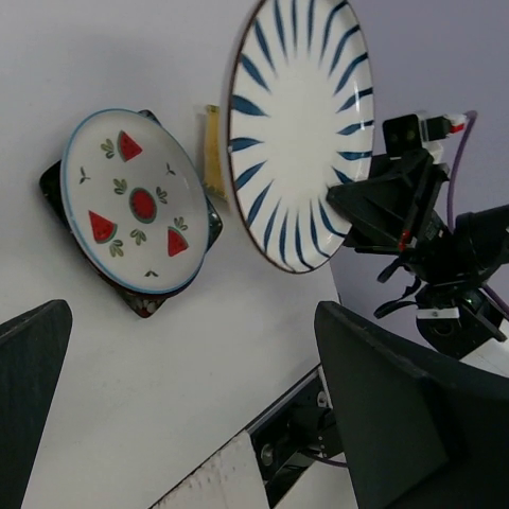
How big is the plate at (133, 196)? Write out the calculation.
Actual span ≈ 20.4 cm
Edge pixels: (102, 111), (167, 294)
Span in pixels = √((167 - 102)² + (294 - 111)²) = 194 px
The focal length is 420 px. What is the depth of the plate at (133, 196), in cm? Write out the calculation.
Depth = focal length · actual span / span in pixels = 420 · 20.4 / 194 = 44.2 cm
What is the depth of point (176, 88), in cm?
57.9
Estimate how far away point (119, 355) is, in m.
0.45
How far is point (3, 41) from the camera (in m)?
0.41
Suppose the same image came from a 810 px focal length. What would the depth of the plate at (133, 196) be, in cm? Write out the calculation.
Depth = focal length · actual span / span in pixels = 810 · 20.4 / 194 = 85.2 cm
